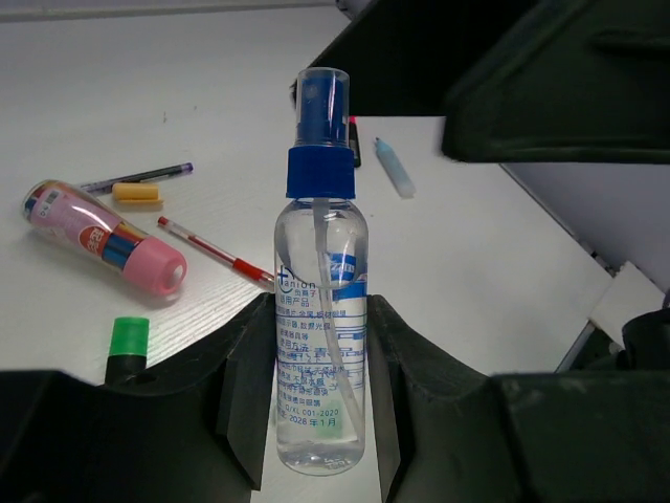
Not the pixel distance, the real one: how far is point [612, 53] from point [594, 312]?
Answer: approx. 22.4 in
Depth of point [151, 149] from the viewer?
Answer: approx. 17.3 in
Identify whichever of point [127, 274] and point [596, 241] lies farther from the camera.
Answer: point [596, 241]
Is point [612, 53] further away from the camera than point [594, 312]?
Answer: no
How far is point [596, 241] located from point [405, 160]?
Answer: approx. 14.1 in
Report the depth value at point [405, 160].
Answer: approx. 23.3 in
